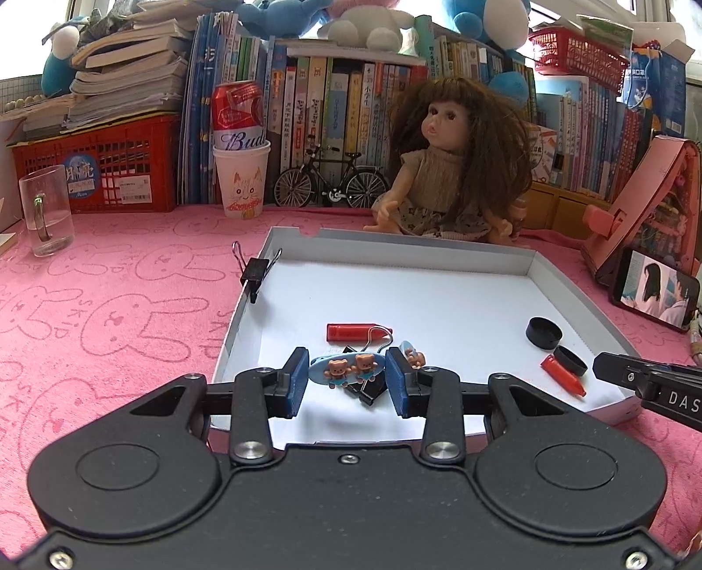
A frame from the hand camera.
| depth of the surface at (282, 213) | 45 centimetres. |
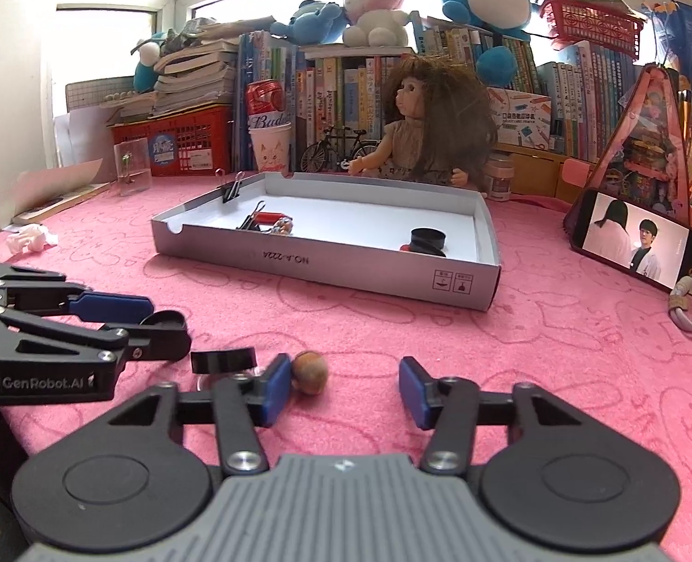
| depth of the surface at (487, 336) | 20 centimetres. |
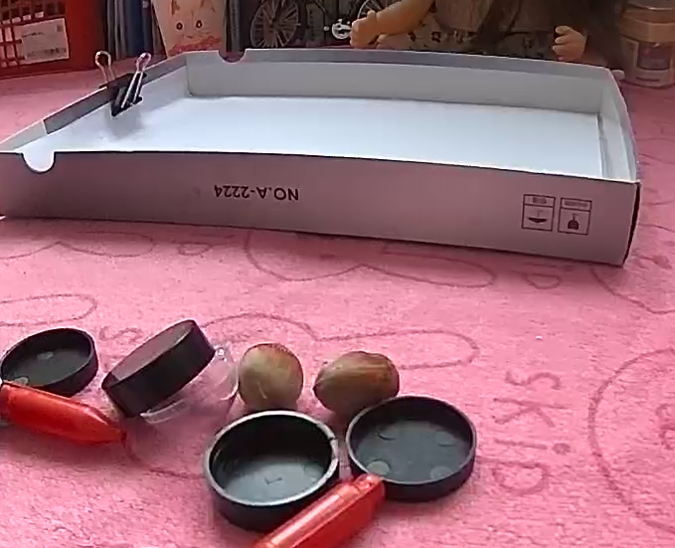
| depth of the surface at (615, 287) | 26 centimetres. |
